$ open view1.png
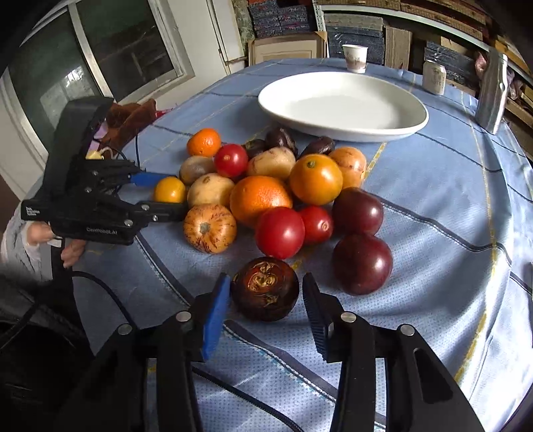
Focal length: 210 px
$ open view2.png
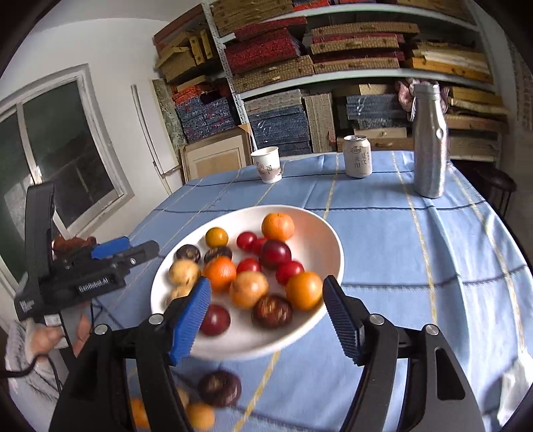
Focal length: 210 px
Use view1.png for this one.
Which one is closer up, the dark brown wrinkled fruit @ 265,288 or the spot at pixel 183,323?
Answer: The spot at pixel 183,323, by the look of it.
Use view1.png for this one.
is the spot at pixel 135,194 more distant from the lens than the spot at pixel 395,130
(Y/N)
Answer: Y
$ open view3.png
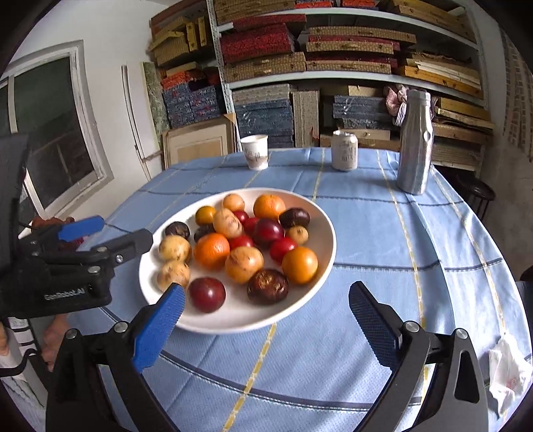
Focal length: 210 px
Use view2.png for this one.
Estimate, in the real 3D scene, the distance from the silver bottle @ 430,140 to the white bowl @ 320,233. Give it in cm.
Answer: I get 26.3 centimetres.
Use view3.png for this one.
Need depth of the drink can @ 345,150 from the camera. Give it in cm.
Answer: It's roughly 42.1 centimetres from the lens.
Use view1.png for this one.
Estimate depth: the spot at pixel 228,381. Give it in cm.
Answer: That's 8.9 centimetres.
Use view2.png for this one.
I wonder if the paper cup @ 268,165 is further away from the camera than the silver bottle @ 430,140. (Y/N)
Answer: Y
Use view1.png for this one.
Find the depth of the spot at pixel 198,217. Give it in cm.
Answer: Around 14.7 centimetres.
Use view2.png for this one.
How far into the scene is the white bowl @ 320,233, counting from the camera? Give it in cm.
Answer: Roughly 27.0 centimetres.
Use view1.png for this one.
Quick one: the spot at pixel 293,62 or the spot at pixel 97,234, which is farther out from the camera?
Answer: the spot at pixel 293,62
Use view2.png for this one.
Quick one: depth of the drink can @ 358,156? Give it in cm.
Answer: The drink can @ 358,156 sits about 39.3 centimetres away.
